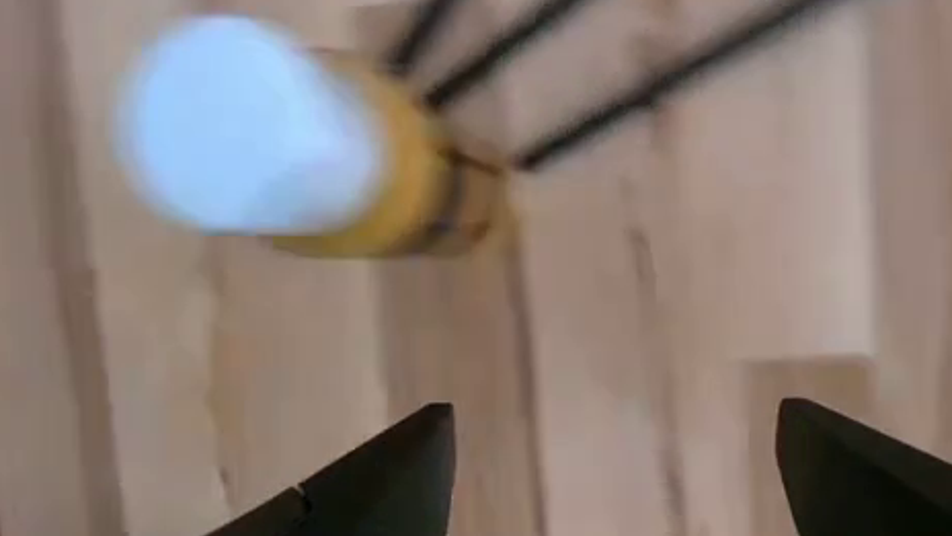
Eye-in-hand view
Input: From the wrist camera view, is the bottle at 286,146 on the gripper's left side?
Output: Yes
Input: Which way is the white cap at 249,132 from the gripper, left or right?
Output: Left, no doubt.
